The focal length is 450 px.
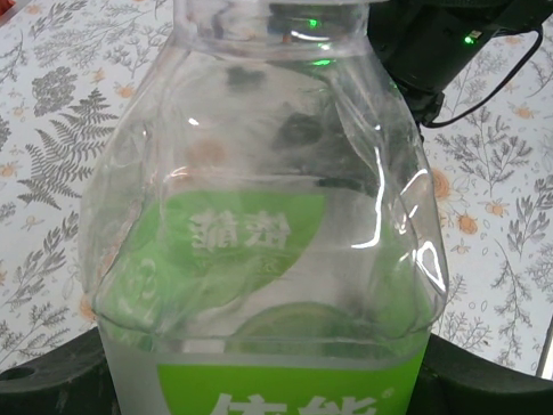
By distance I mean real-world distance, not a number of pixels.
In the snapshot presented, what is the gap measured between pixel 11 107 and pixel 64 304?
0.253m

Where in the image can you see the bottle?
[276,245]

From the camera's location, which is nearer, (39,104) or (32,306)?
(32,306)

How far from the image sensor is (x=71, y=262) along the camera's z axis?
0.416 metres

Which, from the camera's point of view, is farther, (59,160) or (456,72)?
(59,160)

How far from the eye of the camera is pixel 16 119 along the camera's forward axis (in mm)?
494

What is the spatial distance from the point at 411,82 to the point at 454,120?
0.864 feet

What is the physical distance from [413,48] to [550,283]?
0.297 metres

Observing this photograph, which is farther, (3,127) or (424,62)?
(3,127)

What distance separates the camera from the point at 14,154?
472mm

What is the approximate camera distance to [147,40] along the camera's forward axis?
55.9cm

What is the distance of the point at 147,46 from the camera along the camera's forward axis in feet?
1.819

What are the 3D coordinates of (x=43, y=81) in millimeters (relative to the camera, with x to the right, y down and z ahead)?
(-274, -148, 522)

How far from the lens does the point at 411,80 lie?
0.900ft

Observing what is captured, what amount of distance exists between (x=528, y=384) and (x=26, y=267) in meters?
0.443

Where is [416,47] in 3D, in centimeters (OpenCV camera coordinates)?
(7.8, -8.9, 25.7)

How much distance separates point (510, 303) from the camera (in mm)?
416

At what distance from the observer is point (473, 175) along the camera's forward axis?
1.582 feet
